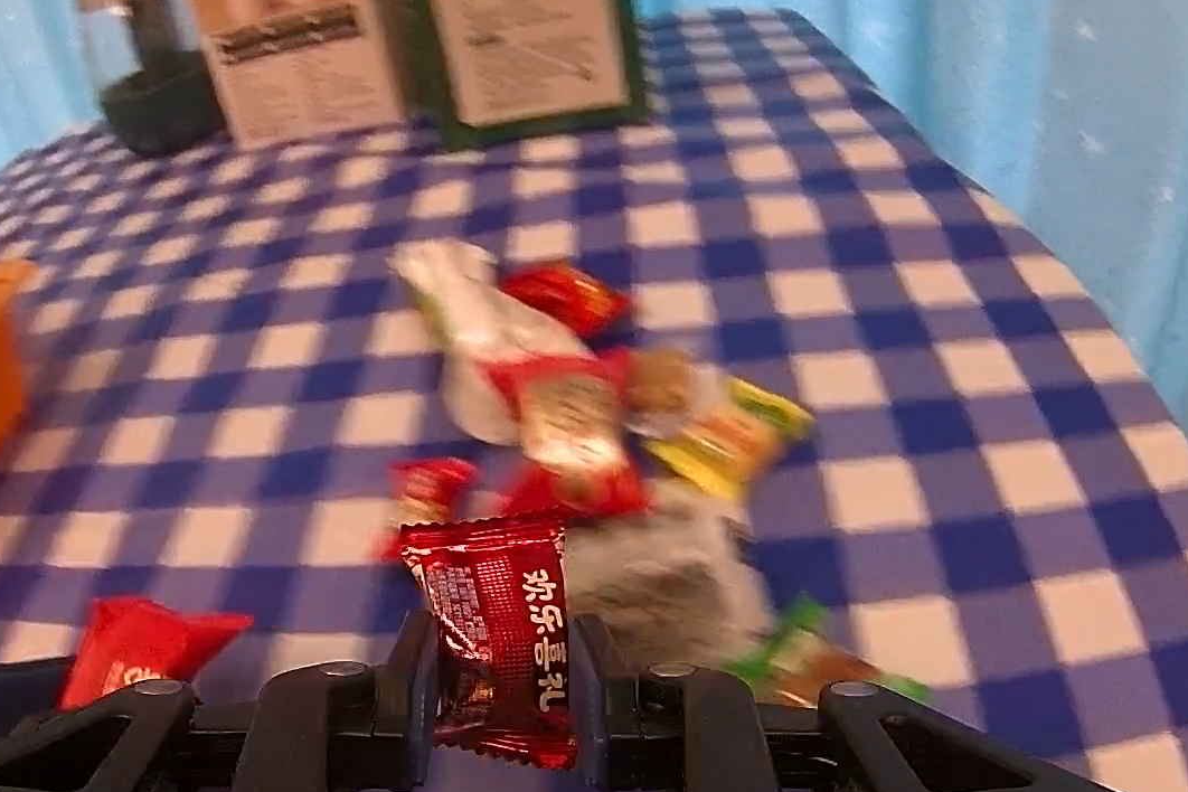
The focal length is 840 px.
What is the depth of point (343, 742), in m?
0.088
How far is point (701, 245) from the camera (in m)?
0.350
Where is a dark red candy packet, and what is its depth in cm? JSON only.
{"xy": [500, 644], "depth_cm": 14.0}
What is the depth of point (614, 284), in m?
0.343
